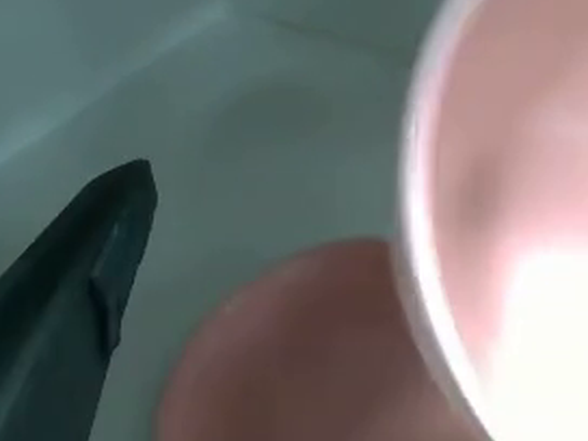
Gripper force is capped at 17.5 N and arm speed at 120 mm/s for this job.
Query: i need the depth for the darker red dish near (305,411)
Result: 31.5 cm
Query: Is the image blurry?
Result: Yes, it is blurry
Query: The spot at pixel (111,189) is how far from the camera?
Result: 12.0 cm
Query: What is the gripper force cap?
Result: 17.5 N
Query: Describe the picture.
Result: A blurry close-up shows a bright pink rounded object and a darker reddish one over a grey-green surface, with a dark gripper finger at the left.
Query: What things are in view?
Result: Two rounded pinkish objects, a dark gripper finger, a grey-green surface
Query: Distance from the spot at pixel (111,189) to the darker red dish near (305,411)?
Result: 21.7 cm
